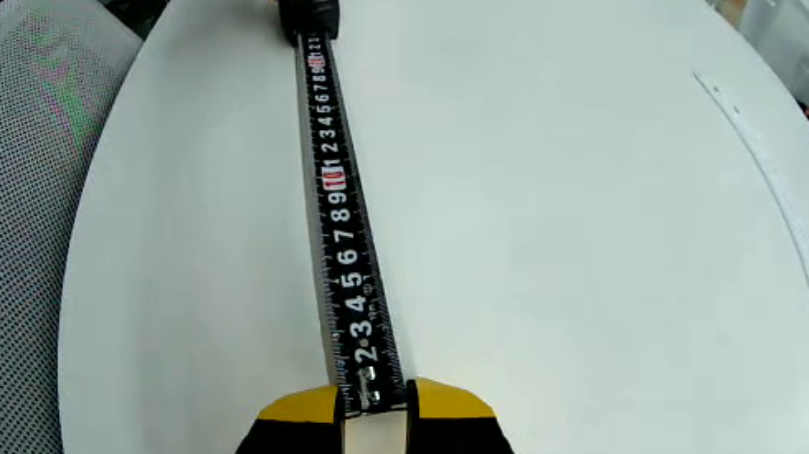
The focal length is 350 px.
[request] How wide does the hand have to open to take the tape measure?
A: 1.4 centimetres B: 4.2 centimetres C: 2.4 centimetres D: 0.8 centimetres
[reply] C
